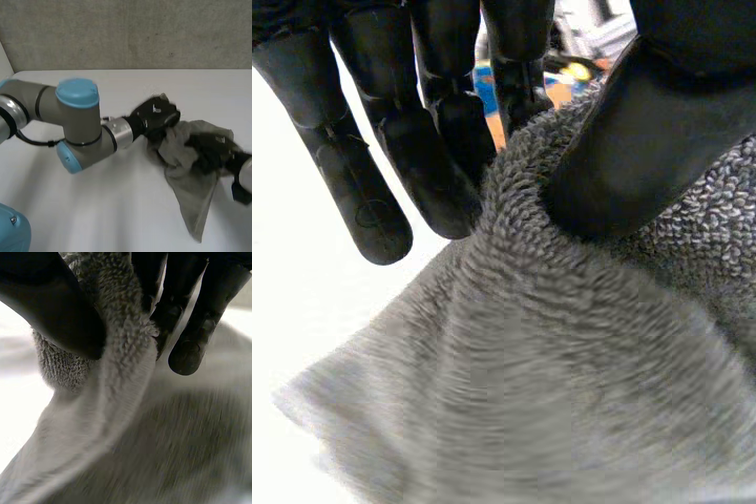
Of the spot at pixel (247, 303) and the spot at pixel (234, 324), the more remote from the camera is the spot at pixel (247, 303).
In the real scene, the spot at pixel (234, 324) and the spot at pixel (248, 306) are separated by 175mm, point to point.
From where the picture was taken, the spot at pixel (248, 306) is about 608mm away.
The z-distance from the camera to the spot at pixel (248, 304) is 605mm.
